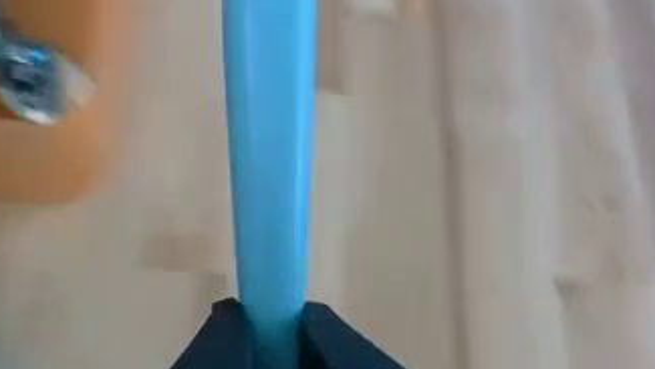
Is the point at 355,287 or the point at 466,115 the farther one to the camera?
the point at 466,115

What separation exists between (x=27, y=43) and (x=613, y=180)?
0.881 ft

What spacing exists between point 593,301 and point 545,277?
0.067 ft

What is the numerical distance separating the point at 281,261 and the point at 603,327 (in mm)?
220

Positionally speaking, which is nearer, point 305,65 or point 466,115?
point 305,65

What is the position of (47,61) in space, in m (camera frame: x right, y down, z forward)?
(-0.126, -0.056, 0.285)

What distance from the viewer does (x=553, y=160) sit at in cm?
31.2

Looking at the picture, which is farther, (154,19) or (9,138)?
(154,19)

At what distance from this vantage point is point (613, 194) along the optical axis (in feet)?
1.01

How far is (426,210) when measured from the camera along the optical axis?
0.953 feet

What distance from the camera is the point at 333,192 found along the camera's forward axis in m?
0.29

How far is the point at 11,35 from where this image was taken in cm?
29.0

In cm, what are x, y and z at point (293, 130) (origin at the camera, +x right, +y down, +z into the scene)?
(-0.5, -0.7, 8.8)

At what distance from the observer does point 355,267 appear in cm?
27.3

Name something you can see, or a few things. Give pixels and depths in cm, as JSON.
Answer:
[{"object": "teal handle", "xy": [271, 283], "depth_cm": 9.3}]

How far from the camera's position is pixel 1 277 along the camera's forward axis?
0.25m

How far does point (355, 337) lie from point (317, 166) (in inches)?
8.06

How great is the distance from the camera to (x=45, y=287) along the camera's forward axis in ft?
0.82
